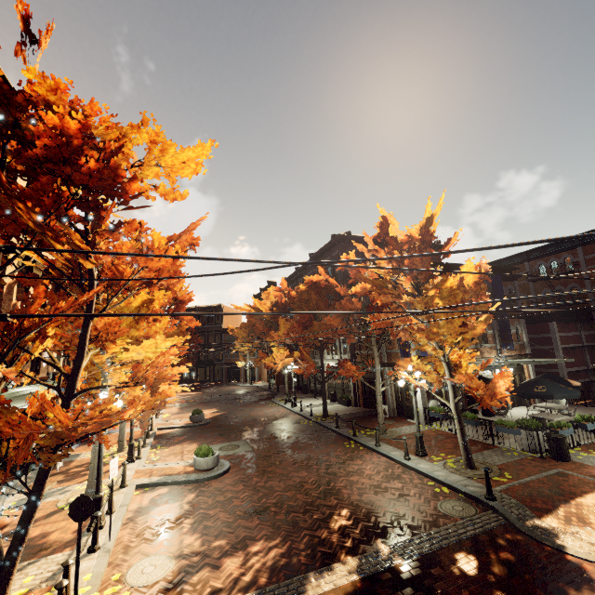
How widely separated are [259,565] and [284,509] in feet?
7.88

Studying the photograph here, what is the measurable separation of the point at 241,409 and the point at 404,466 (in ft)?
57.8

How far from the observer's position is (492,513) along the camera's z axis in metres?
8.20

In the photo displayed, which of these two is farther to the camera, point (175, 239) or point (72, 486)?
point (72, 486)

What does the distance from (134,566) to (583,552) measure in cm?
1004

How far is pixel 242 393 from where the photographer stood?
122 ft

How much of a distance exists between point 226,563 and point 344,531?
303 cm

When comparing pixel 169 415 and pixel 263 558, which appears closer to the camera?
pixel 263 558

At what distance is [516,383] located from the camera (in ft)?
68.4

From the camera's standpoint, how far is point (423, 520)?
8102 mm

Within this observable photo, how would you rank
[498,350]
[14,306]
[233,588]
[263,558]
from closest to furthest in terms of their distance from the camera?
[233,588], [263,558], [14,306], [498,350]

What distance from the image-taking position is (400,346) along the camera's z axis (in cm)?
1762

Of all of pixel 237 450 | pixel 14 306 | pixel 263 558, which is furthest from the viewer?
pixel 237 450

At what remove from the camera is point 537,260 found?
26812mm

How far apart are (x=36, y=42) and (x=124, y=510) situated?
12.1 m

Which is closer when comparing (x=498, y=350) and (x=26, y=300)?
(x=26, y=300)

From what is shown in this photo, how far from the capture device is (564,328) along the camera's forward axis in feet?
71.5

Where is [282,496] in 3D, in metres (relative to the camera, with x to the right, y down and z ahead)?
(-0.51, 6.62, 9.88)

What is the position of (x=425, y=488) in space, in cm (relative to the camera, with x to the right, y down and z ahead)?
(425, 635, 988)

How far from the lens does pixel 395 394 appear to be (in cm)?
1984

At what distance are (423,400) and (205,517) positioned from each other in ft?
43.0

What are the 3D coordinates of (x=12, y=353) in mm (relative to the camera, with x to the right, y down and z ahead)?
(-6192, 1222, 6465)

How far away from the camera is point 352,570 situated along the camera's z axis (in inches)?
252
